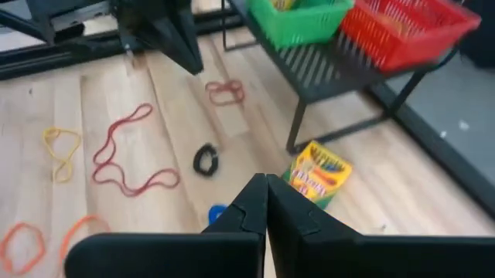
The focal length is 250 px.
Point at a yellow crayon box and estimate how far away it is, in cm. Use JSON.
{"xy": [317, 174], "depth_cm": 36.3}
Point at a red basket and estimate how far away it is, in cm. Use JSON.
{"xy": [428, 22], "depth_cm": 34.4}
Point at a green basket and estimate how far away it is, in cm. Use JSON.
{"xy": [303, 25], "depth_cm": 32.2}
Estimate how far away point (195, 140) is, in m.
0.427
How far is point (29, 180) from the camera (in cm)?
37.7
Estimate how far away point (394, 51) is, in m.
0.294
